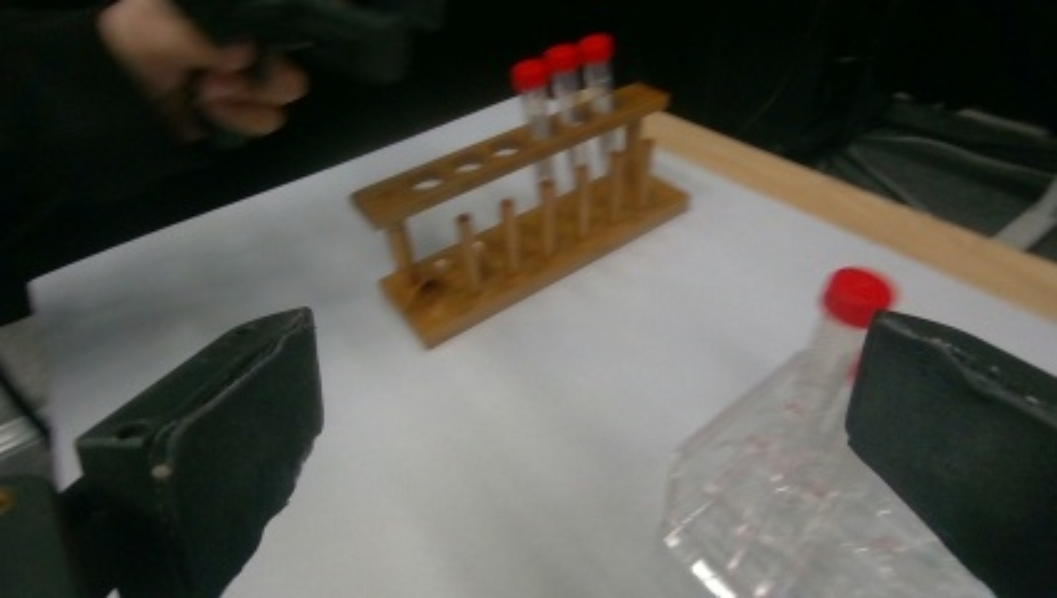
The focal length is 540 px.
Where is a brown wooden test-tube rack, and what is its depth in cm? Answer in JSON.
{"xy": [449, 287], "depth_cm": 36.0}
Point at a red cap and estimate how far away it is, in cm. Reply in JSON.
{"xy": [861, 292], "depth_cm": 17.7}
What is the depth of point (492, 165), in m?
0.336
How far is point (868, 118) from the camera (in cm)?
158.6
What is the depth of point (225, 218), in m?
0.469
